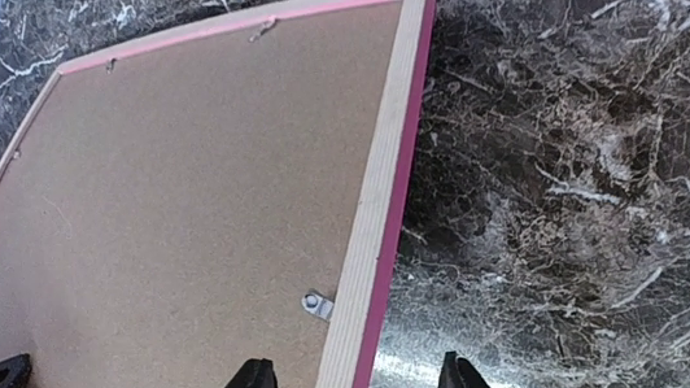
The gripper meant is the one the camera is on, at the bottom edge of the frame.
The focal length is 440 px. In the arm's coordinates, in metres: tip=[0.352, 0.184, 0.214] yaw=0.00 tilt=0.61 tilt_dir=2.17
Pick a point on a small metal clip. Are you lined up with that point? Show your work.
Small metal clip: at (317, 305)
Going straight down, the gripper lands at: (469, 245)
Offset right in the image: about -0.042 m
Offset up in the image: about -0.005 m
Image right, in the arm's axes = (cos(yaw), sin(yaw)) = (cos(0.00), sin(0.00)) = (1.000, 0.000)
Image up, in the arm's axes = (-sin(yaw), cos(yaw)) = (0.000, 1.000)
Move = offset right * image right + offset up * image up = -0.042 * (1.000, 0.000) + (-0.005) * (0.000, 1.000) = (-0.042, -0.005) m
Target = tip + move = (0.352, 0.184) + (-0.042, -0.005) = (0.310, 0.179) m
Distance to move = sqrt((-0.042)^2 + (-0.005)^2) = 0.042 m
Lined up (within 0.02 m)? 0.042 >= 0.02, so no
